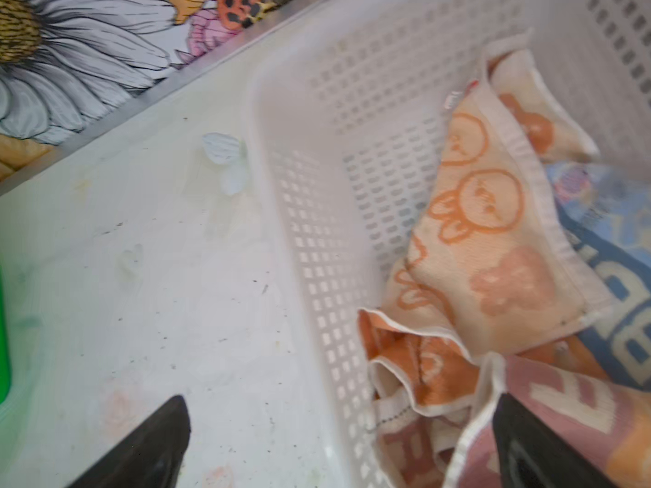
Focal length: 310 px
Relative to the photo, should the towel at (494, 289) be pushed down or up so it arrives at the white basket at (347, 117)?
A: up B: down
-> A
What horizontal direction, left or right, takes the white basket at (347, 117) to the towel at (494, 289) in this picture?
A: right B: left
-> A
i'm wondering: would 0.1 m forward take the fingertips past the white basket at (347, 117)?
A: Yes B: No
-> B
Would advancing the gripper 0.08 m along its pointing direction carry the fingertips beyond the point level with the towel at (494, 289)?
A: No B: Yes
-> A
